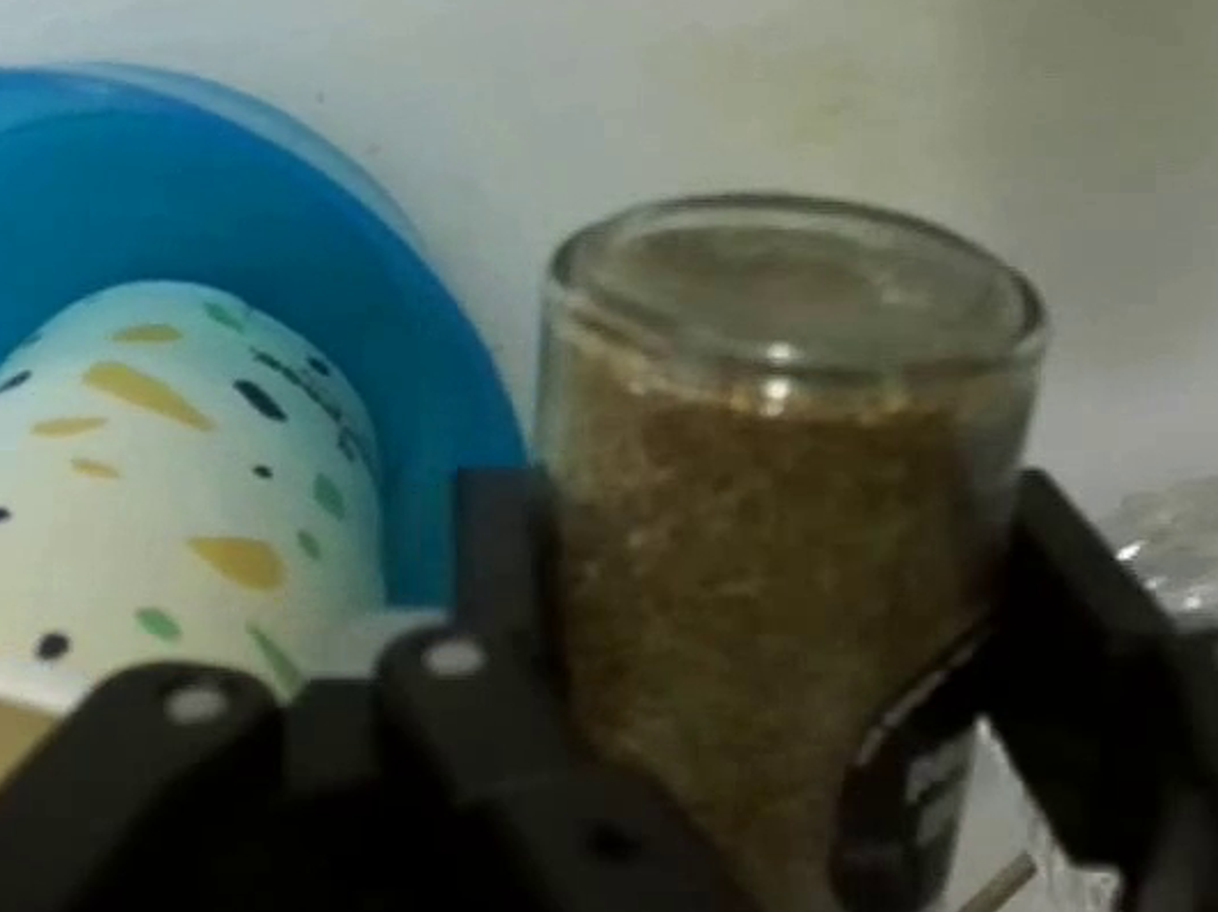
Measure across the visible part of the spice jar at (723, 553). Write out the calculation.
True size ≈ 3.7 cm
Endpoints: (560, 523), (989, 602)
Size in pixels = √((989 − 560)² + (602 − 523)²) = 436 px
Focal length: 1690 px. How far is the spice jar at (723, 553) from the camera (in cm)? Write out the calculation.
Distance = focal length × true size ÷ size in pixels = 1690 × 3.7 ÷ 436 = 14.3 cm
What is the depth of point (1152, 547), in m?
0.229
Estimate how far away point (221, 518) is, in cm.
17.1
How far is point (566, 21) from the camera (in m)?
0.222
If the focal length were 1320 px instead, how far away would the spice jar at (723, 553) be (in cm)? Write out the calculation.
Distance = focal length × true size ÷ size in pixels = 1320 × 3.7 ÷ 436 = 11.2 cm
